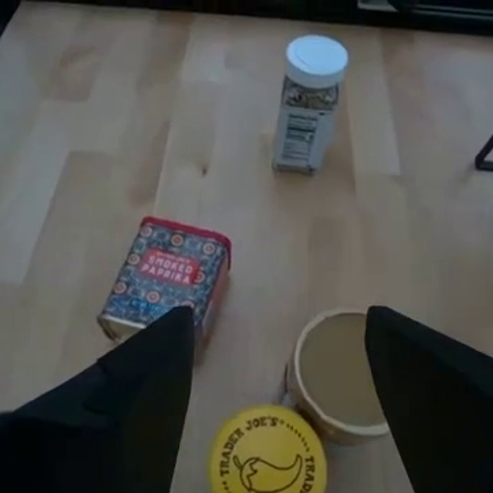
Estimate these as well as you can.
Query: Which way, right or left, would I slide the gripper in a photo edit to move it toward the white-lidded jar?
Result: right
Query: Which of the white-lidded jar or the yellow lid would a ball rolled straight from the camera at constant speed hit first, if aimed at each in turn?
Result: the yellow lid
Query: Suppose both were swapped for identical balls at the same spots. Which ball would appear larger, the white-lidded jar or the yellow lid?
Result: the yellow lid
